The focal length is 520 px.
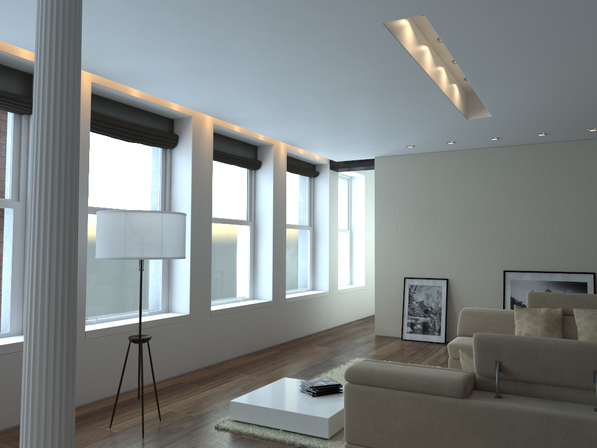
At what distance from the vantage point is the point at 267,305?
24.7 ft

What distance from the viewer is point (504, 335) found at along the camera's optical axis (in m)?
3.04

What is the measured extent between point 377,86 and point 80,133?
2805mm

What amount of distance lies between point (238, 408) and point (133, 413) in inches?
38.9

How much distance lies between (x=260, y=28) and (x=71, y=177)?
2.21 meters

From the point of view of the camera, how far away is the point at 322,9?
3.35 metres

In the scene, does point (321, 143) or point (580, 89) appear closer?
point (580, 89)

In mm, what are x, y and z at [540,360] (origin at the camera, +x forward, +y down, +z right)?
(2916, 768, 1366)

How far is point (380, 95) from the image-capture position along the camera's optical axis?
5.23 metres

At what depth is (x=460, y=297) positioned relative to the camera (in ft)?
26.1

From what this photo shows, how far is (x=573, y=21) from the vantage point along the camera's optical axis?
351 centimetres

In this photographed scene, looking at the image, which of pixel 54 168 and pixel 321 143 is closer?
pixel 54 168

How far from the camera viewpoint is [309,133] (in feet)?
22.9

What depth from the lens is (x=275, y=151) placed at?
25.6 feet

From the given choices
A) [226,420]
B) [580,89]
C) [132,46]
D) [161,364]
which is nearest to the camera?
[132,46]

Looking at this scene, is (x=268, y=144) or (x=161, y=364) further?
(x=268, y=144)

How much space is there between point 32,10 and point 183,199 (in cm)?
298

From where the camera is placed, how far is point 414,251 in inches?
329

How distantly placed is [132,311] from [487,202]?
17.5 feet

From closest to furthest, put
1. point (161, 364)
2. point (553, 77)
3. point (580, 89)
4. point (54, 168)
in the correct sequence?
point (54, 168) < point (553, 77) < point (580, 89) < point (161, 364)

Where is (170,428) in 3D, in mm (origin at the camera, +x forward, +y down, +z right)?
(4145, 1638, -1026)

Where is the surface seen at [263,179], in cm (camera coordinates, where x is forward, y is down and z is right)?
(781, -66, -53)

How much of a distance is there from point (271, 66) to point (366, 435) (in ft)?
9.80
